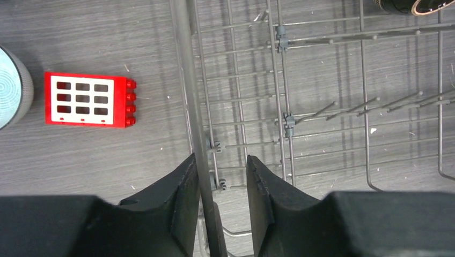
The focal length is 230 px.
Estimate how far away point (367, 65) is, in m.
0.337
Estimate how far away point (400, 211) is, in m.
0.033
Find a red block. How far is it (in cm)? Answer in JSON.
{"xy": [89, 100], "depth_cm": 28.0}
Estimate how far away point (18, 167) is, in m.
0.313
